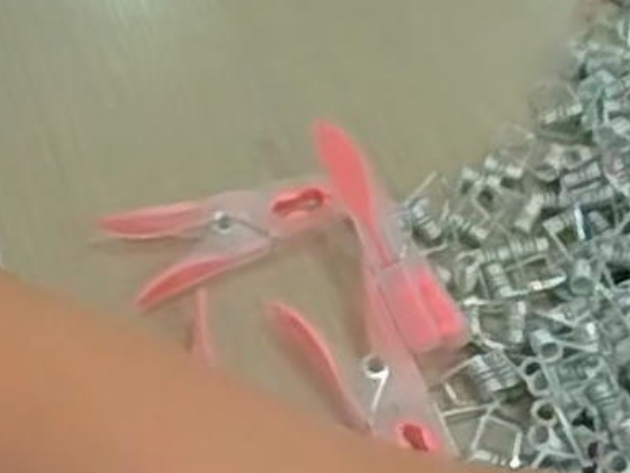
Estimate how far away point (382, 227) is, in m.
0.34
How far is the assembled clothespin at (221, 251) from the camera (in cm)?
37.1
